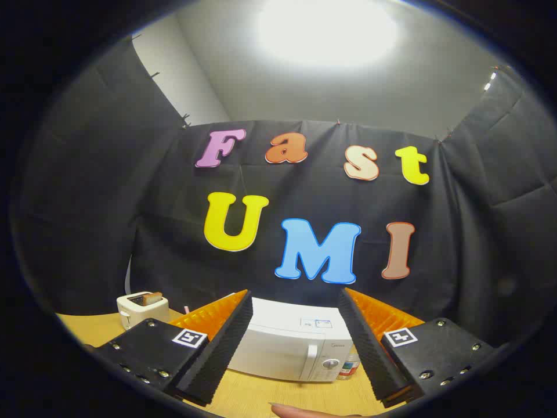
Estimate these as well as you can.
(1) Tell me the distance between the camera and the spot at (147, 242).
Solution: 85.6 cm
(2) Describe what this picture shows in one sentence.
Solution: A fisheye view past two black and orange gripper fingers shows a white microwave-like appliance and a small white appliance on a wooden surface, in front of black cloth bearing colourful letters that spell "Fast UMI".
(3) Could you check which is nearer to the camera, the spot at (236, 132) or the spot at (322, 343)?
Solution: the spot at (322, 343)
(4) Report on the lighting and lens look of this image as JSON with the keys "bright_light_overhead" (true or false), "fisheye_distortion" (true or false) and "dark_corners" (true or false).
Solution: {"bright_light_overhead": true, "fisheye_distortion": true, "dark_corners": true}
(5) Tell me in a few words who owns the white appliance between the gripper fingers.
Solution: Can't tell from the photo.
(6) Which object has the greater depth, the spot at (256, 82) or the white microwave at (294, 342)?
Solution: the spot at (256, 82)
